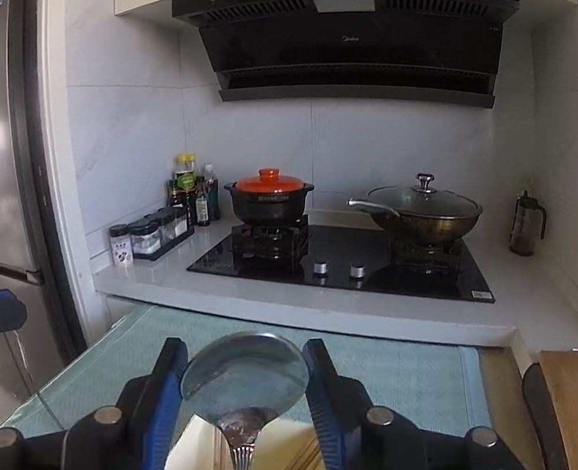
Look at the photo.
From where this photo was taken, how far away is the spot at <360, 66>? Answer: Depth: 0.938 metres.
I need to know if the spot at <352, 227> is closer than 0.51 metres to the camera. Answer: no
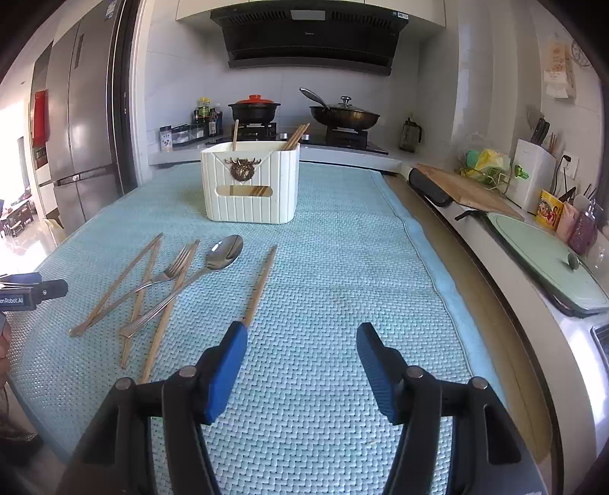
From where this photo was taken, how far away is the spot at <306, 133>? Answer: Depth: 1.177 metres.
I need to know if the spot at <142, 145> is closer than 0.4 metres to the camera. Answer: no
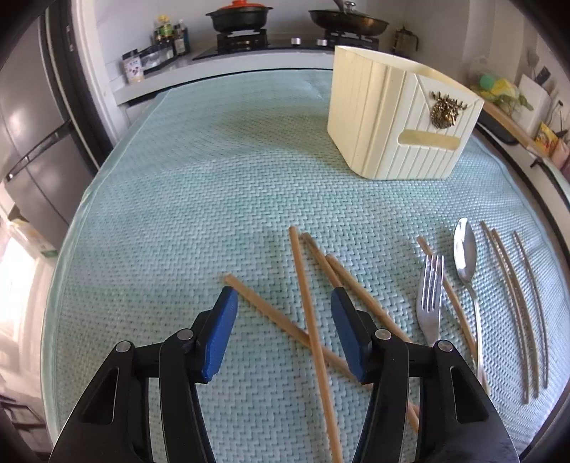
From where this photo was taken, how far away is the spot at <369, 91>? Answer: Depth: 0.148 metres.
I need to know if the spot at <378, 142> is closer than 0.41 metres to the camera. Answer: yes
